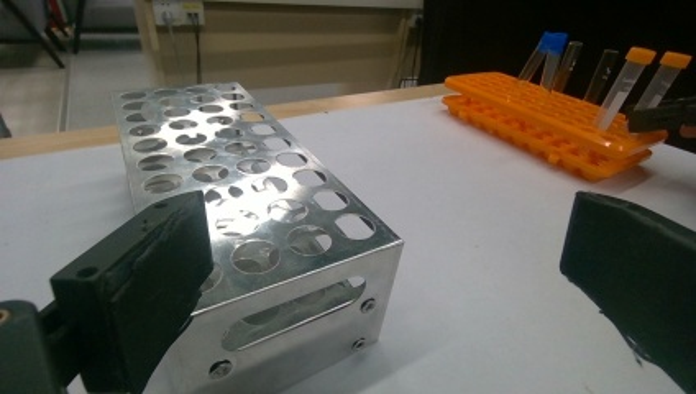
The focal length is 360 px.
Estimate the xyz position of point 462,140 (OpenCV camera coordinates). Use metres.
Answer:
(0.144, -0.071, 0.449)

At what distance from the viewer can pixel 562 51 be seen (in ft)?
1.287

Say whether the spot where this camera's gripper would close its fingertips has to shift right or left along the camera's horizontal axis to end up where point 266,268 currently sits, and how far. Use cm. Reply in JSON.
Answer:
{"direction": "left", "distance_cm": 4.1}

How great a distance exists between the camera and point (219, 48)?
57.25 inches

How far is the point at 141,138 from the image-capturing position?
0.220m

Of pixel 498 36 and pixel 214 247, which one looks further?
pixel 498 36

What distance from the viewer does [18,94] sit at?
218.1 centimetres

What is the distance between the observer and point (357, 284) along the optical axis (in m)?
0.167

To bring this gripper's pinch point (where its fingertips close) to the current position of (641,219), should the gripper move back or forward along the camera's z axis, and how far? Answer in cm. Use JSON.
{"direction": "back", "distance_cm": 3.8}

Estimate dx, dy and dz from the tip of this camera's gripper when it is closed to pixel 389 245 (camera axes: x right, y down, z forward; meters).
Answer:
(0.009, 0.020, 0.048)

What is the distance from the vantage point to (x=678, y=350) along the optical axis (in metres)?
0.066

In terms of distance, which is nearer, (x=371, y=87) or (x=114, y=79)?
(x=371, y=87)

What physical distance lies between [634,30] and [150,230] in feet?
4.155

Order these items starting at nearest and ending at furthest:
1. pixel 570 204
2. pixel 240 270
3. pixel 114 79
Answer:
pixel 240 270, pixel 570 204, pixel 114 79

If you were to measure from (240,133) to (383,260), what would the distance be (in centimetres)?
13.7

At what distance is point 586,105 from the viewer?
455mm

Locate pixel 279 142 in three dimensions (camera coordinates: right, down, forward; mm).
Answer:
(-44, -36, 234)

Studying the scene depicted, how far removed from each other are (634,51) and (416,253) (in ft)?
0.991

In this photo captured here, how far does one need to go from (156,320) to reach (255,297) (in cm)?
6.4

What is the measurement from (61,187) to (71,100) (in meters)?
2.452

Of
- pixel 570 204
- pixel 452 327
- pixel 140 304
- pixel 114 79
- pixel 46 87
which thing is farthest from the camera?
pixel 114 79

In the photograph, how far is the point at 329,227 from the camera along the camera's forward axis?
0.165m

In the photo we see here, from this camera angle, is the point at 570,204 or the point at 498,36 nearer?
the point at 570,204

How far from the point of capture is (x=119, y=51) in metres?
3.217

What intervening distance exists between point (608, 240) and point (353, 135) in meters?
0.364

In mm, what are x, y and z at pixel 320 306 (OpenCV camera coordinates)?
(-12, 49, 161)

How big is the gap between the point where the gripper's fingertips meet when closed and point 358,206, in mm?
70
